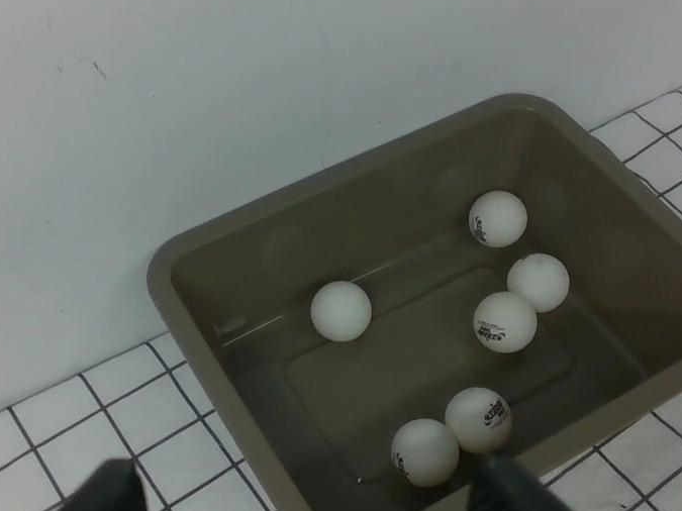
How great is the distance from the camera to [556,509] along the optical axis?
101mm

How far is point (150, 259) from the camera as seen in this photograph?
21.24 inches

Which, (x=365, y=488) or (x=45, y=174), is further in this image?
(x=365, y=488)

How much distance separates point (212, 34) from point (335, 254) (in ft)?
0.694

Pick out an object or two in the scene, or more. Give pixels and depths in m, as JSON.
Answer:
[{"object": "box", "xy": [647, 223], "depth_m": 0.587}]

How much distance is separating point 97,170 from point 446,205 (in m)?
0.276

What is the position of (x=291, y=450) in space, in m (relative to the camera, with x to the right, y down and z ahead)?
(-0.031, 0.122, 0.561)

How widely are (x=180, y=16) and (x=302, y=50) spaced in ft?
0.278

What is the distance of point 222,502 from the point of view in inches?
21.13

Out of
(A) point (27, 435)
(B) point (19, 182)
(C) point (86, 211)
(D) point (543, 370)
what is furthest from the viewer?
(D) point (543, 370)

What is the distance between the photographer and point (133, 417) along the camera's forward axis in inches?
22.22

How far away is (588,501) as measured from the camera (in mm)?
560

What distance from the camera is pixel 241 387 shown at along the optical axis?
1.910 ft

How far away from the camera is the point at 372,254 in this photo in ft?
2.095

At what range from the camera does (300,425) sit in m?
0.571

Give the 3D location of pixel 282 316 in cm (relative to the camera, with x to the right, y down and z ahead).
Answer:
(-4.0, 4.2, 61.7)

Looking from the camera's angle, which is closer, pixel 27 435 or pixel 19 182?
pixel 19 182

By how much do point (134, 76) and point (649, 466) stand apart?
0.390 metres
